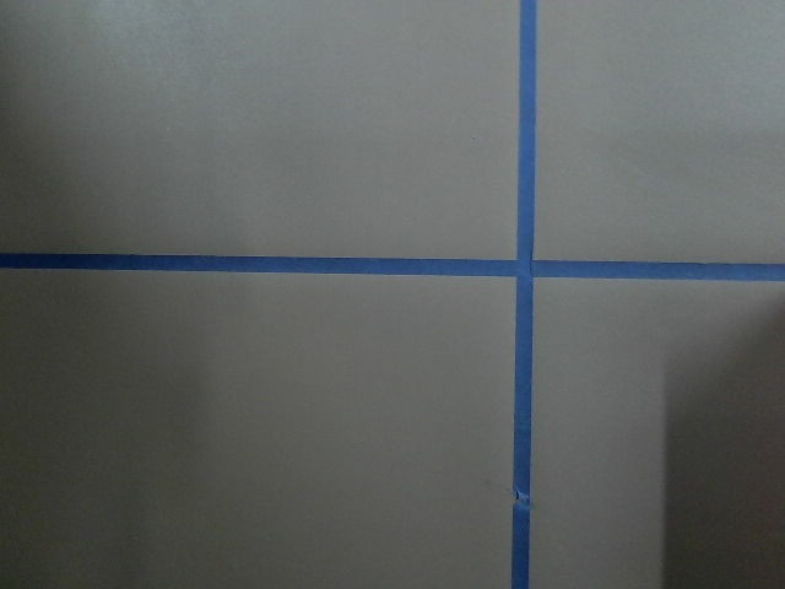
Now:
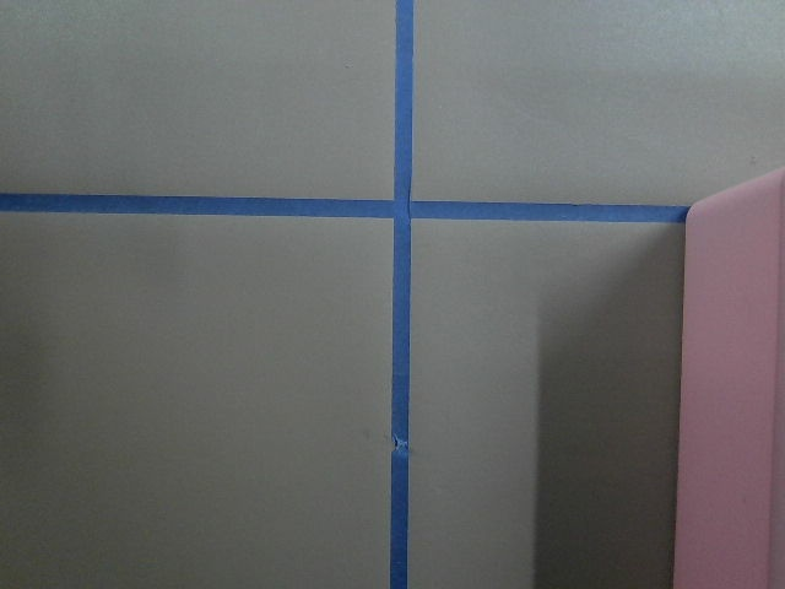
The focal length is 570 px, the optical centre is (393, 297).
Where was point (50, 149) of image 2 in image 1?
[214, 217]
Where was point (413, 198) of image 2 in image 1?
[536, 257]
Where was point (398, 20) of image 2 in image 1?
[521, 93]
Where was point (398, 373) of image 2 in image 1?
[519, 427]
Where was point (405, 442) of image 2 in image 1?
[526, 495]
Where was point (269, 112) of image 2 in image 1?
[401, 181]
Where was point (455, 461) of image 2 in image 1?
[578, 519]
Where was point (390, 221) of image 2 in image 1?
[513, 280]
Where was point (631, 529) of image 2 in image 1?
out of view
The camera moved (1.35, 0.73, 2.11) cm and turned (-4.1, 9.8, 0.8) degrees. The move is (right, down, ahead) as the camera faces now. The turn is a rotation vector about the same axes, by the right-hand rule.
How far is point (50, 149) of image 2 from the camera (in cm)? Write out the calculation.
Match in image 1: (214, 217)
Lens distortion: small
With the camera's turn undone = (214, 217) rotated by (4.1, -9.8, -0.8) degrees = (95, 171)
Parallax in x = 95 - 50 = 45 px
Pixels from centre = 95 - 393 = -298 px
Depth = (focal length * move right - pixels from centre * move ahead) / parallax = (570 * 1.35 - (-298) * 2.11) / 45 = (769.5 - (-628.78)) / 45 = 1398.28 / 45 = 31.1 cm
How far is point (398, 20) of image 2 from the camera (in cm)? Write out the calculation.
Match in image 1: (521, 93)
Lens distortion: small
With the camera's turn undone = (521, 93) rotated by (4.1, -9.8, -0.8) degrees = (420, 50)
Parallax in y = 50 - 20 = 30 px
Pixels from centre = 50 - 297 = -247 px
Depth = (focal length * move down - pixels from centre * move ahead) / parallax = (570 * 0.73 - (-247) * 2.11) / 30 = (416.1 - (-521.17)) / 30 = 937.27 / 30 = 31.2 cm
